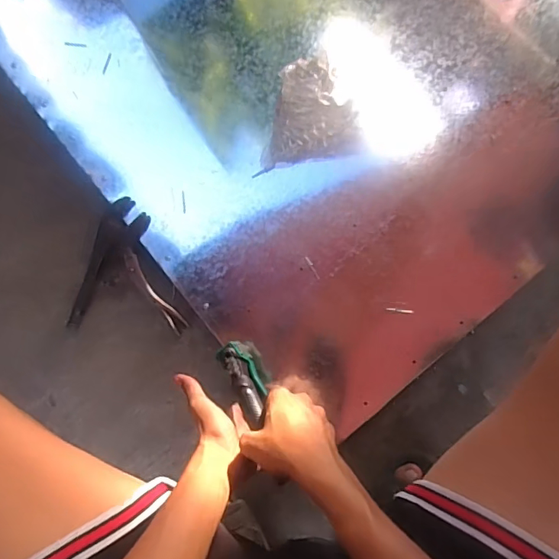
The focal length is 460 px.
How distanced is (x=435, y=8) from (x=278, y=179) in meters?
0.357

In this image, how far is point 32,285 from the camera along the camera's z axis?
0.733 metres

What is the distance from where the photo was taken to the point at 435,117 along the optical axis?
2.265 ft

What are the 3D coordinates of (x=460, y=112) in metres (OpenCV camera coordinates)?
(0.269, -0.248, 0.686)

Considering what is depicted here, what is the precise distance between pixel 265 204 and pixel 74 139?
12.57 inches

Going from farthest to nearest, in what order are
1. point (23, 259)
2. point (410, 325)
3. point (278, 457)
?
1. point (23, 259)
2. point (410, 325)
3. point (278, 457)

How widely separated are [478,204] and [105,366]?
603mm

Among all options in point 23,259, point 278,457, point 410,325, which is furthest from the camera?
point 23,259

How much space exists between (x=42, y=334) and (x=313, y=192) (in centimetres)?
46.8

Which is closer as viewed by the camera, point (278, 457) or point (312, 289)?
point (278, 457)

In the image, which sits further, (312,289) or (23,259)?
(23,259)

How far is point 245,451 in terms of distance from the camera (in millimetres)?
453

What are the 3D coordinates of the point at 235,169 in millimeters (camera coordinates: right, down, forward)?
(-67, -167, 703)

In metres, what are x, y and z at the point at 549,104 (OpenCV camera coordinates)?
(0.395, -0.256, 0.675)

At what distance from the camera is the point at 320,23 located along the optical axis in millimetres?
721

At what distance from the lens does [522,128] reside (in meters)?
0.674

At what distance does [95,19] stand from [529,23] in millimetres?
670

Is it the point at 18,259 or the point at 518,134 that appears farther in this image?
the point at 18,259

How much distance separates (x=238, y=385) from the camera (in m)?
0.531

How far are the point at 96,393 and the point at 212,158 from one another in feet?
1.297

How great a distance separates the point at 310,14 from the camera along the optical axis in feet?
2.374

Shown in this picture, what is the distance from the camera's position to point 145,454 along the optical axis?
0.679 m

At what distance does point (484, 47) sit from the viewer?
694mm
